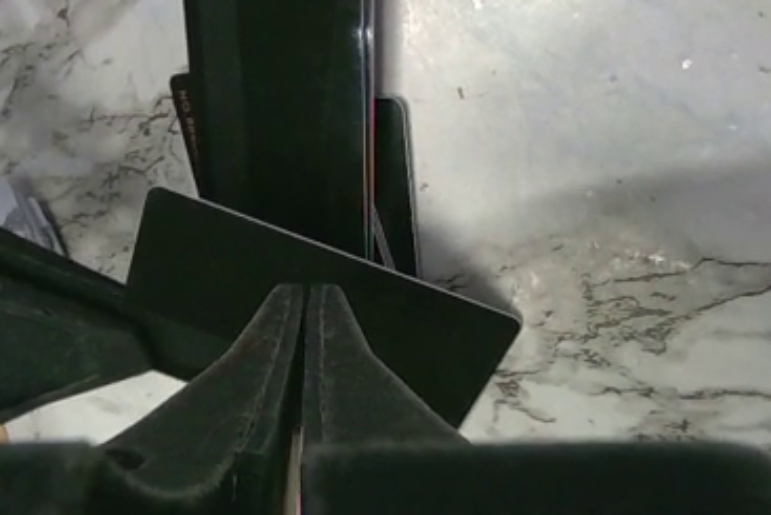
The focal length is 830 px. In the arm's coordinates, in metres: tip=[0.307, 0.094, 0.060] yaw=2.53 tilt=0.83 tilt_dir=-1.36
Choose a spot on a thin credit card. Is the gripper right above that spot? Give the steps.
Thin credit card: at (278, 32)
Where the gripper would land: (443, 227)
Gap right in the picture ≈ -0.040 m
Gap up in the picture ≈ 0.041 m
Picture right, in the arm's axes = (cos(yaw), sin(yaw)) = (cos(2.53), sin(2.53)) = (-0.819, 0.574)
Picture up, in the arm's axes = (-sin(yaw), cos(yaw)) = (-0.574, -0.819)
Move = gap right × picture right + gap up × picture up = -0.040 × (-0.819, 0.574) + 0.041 × (-0.574, -0.819) = (0.009, -0.057) m
Goal = tip + move = (0.307, 0.094) + (0.009, -0.057) = (0.316, 0.037) m
Length of the move = √(0.009² + (-0.057)²) = 0.058 m
Lined up (within 0.02 m)? 0.058 ≥ 0.02, so no
